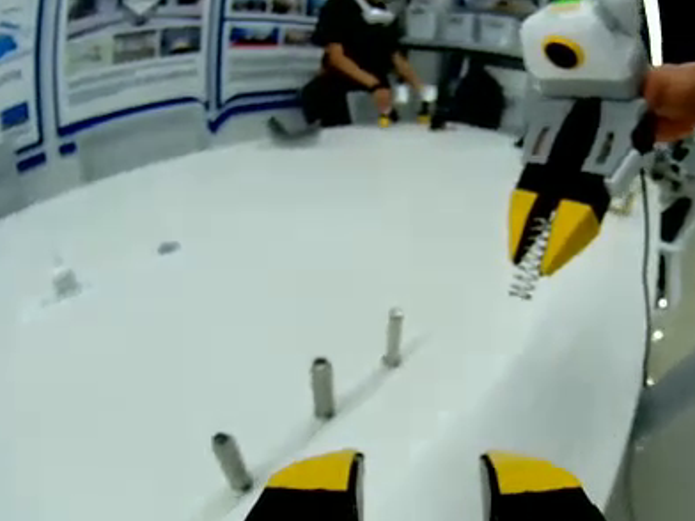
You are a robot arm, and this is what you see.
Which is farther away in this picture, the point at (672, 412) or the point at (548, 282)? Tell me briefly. My answer is the point at (548, 282).
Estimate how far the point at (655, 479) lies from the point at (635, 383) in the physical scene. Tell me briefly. Just about 10.9 centimeters.
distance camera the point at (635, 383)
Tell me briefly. Maybe 28.4 centimeters.
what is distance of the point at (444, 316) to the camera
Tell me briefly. 39.4 centimeters from the camera.
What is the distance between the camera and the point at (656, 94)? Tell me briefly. Looks like 16.9 centimeters.
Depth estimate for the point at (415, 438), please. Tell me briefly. Maybe 25.9 centimeters.
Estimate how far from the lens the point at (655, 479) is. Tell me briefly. I'd say 23.2 centimeters.
